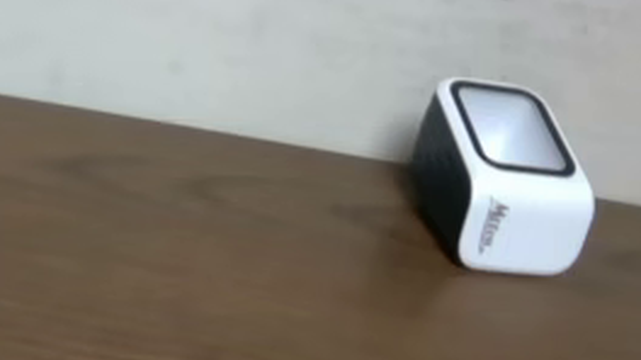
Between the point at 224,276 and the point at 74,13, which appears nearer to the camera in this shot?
the point at 224,276

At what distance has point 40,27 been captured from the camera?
55.2 cm

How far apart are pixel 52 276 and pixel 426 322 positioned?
0.210 m

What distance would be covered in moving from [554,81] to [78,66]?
35.4 centimetres

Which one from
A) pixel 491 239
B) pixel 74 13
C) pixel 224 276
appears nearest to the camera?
pixel 224 276

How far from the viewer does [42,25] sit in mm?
551

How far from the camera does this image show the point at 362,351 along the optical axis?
41.8 centimetres

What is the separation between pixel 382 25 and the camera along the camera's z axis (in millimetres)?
596

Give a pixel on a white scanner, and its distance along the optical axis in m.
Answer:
(506, 176), 0.510 m

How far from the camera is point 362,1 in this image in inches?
23.03

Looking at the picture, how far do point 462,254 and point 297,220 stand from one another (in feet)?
0.343

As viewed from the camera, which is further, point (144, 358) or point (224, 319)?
point (224, 319)

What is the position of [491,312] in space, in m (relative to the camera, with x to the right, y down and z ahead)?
(0.098, 0.079, 0.489)

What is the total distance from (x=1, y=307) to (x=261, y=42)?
297mm

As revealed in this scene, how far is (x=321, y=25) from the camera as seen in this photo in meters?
0.588

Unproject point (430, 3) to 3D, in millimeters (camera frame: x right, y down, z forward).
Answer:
(73, -123, 595)

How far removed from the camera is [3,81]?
56.5cm

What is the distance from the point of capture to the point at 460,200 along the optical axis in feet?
1.695
